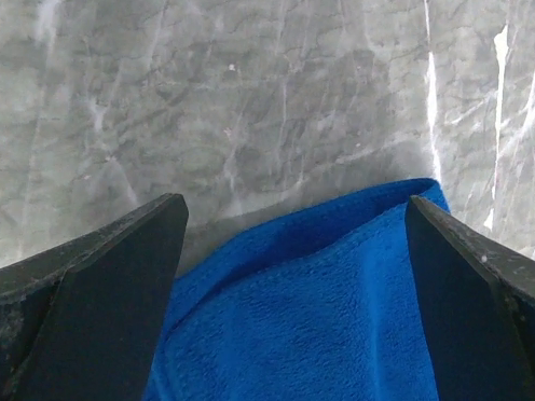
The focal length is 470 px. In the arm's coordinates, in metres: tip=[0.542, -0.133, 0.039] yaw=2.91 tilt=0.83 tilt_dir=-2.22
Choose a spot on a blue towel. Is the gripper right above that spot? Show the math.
Blue towel: at (292, 323)
Where the gripper would land: (265, 184)
Offset right in the picture ≈ 0.004 m
Offset up in the picture ≈ -0.047 m
Picture right, in the arm's axes = (cos(yaw), sin(yaw)) = (cos(2.91), sin(2.91)) = (-0.973, 0.230)
Picture up, in the arm's axes = (-sin(yaw), cos(yaw)) = (-0.230, -0.973)
Move = offset right · picture right + offset up · picture up = 0.004 · (-0.973, 0.230) + (-0.047) · (-0.230, -0.973) = (0.007, 0.047) m
Goal = tip + move = (0.542, -0.133) + (0.007, 0.047) = (0.549, -0.086) m
Distance to move = √(0.007² + 0.047²) = 0.048 m
Lined up (within 0.02 m)? 0.048 ≥ 0.02, so no
